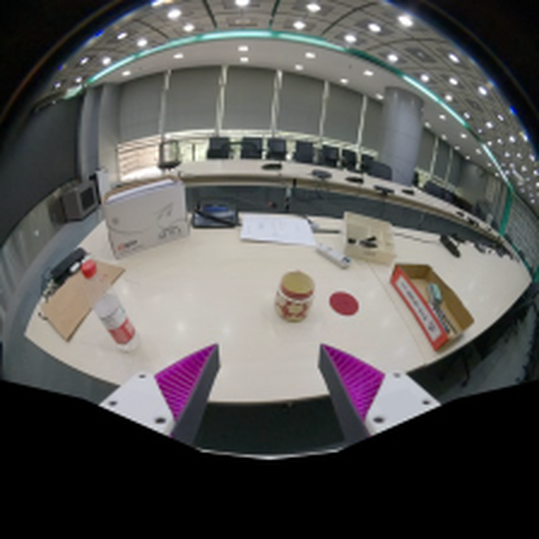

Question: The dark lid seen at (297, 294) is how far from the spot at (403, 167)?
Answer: ~448 centimetres.

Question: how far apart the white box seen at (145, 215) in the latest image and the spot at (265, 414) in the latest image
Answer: ~118 centimetres.

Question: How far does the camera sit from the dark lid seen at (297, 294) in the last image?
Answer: ~45 centimetres.

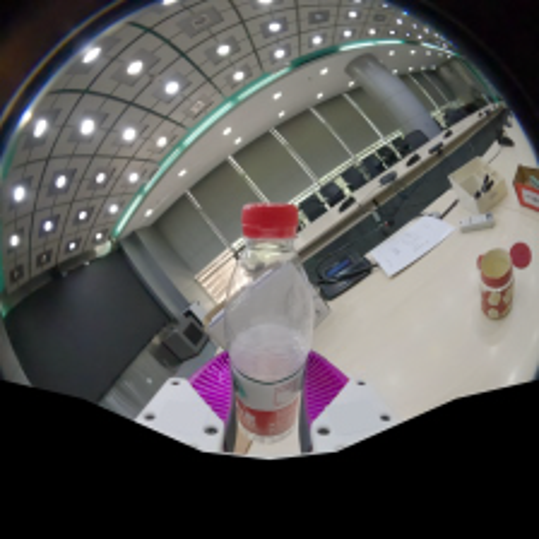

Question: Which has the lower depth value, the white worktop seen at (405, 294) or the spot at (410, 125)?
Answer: The white worktop seen at (405, 294).

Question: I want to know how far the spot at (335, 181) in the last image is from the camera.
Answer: ~479 centimetres.

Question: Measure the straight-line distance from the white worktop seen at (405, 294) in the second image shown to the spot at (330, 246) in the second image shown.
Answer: ~146 centimetres.

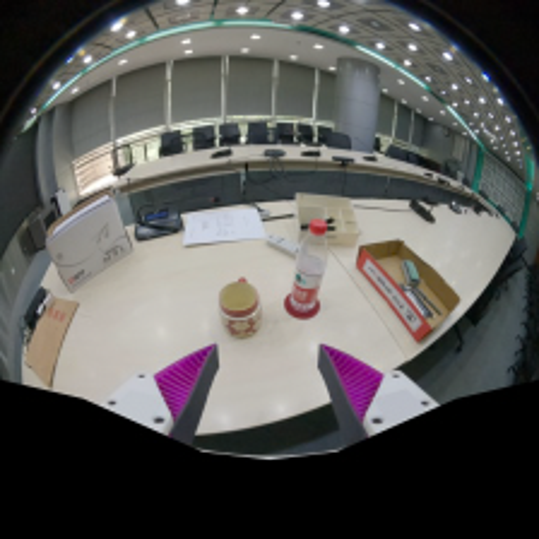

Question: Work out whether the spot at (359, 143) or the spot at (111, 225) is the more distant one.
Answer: The spot at (359, 143).

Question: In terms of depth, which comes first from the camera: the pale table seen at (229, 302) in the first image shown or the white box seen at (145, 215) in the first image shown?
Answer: The pale table.

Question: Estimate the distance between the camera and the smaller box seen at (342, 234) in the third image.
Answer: ~67 centimetres.

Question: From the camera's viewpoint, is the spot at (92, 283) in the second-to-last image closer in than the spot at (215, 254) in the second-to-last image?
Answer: Yes.

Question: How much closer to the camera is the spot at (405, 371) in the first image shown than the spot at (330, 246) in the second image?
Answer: 148 centimetres.

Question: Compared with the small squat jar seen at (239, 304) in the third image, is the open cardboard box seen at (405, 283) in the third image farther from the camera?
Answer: Yes.

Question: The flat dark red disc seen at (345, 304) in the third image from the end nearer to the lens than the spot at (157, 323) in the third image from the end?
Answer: No.

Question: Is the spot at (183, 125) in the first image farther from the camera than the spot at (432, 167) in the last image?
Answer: No.

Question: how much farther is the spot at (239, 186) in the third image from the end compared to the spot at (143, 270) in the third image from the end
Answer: ~138 centimetres.

